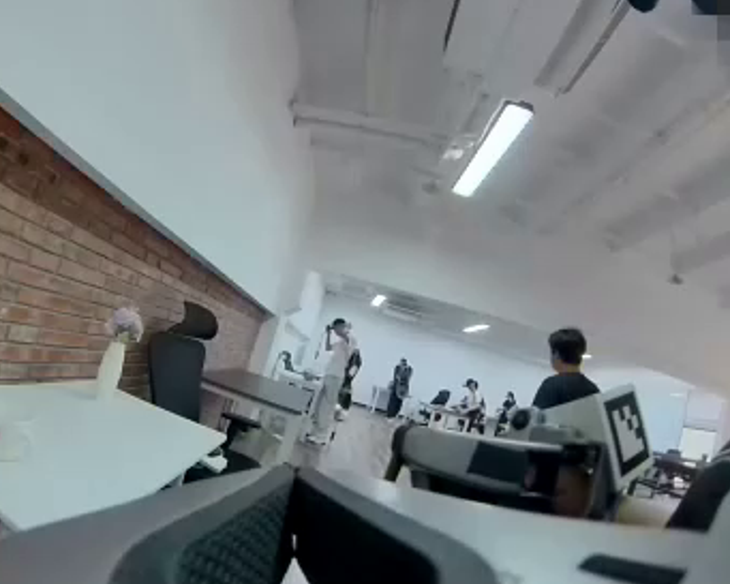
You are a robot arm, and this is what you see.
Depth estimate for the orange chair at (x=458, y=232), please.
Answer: can't see any orange chair
Point to a white table.
Answer: (x=112, y=450)
